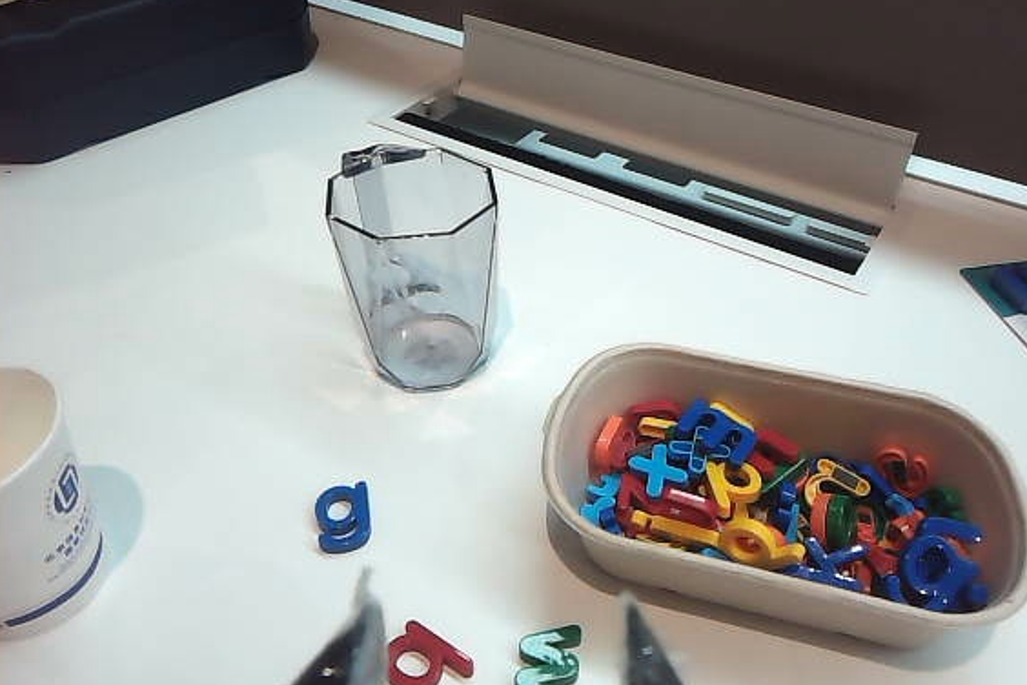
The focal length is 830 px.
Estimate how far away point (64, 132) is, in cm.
59.0
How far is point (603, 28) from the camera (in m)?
0.663
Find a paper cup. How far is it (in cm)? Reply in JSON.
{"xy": [44, 540], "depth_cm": 29.8}
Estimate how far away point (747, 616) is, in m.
0.333
